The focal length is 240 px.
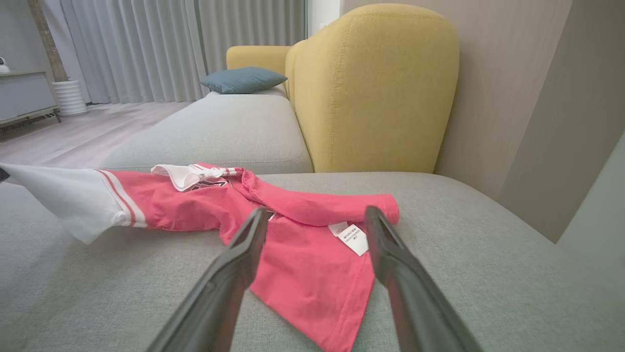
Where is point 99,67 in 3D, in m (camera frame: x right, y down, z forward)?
(-2.818, -1.699, 3.056)

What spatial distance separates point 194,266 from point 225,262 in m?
0.188

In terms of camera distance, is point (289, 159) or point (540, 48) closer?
point (540, 48)

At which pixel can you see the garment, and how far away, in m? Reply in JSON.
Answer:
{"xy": [302, 264], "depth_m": 0.231}

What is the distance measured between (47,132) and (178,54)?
1.787m

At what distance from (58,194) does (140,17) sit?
12.960 feet

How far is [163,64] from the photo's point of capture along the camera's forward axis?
3156 millimetres

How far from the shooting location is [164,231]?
0.279 meters

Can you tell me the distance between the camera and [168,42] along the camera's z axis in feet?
9.960

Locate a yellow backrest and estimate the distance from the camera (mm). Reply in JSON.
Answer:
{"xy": [371, 88], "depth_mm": 501}

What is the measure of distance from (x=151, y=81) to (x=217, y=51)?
0.992 meters

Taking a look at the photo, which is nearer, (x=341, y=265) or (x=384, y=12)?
(x=341, y=265)

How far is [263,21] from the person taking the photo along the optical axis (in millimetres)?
3100

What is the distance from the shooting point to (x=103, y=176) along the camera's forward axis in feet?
0.867

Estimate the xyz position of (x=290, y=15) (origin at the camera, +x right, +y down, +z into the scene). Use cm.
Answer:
(-29.3, -236.0, 310.4)

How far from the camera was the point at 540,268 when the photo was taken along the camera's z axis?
25.4 cm

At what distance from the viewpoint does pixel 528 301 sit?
21.7 cm

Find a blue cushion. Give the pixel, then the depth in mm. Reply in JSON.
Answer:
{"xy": [242, 79], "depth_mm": 1558}

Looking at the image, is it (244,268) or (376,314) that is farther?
(376,314)

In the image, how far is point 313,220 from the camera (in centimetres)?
28.6
